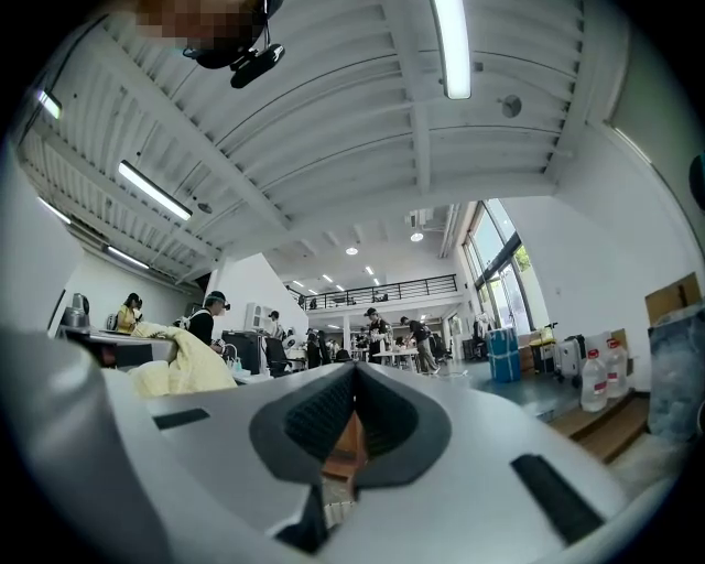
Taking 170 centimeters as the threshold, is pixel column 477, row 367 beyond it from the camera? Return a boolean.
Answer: True
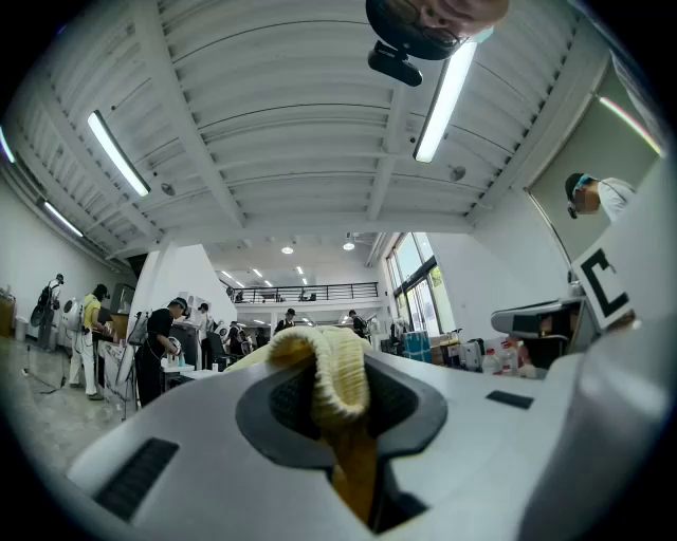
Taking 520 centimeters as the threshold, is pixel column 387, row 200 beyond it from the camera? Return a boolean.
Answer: False
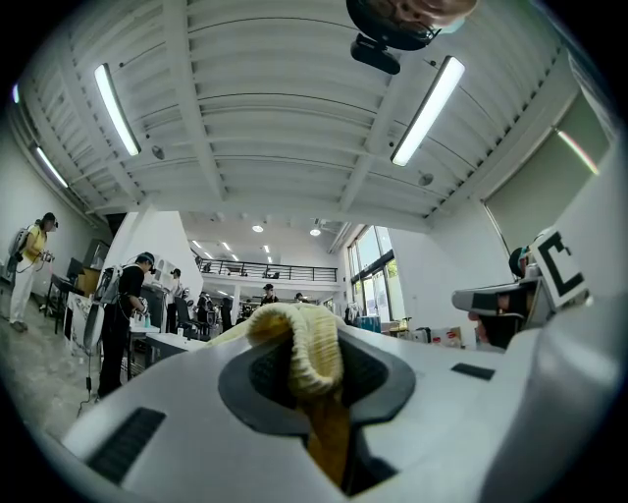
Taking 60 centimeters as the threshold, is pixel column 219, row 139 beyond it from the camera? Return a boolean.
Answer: True
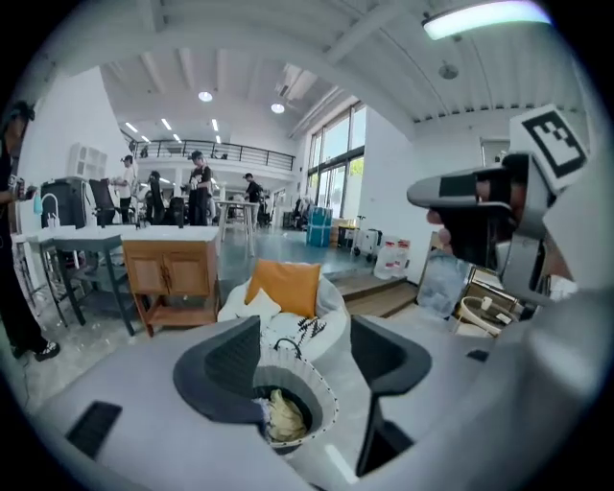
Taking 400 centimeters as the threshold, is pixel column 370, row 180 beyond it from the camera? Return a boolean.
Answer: False
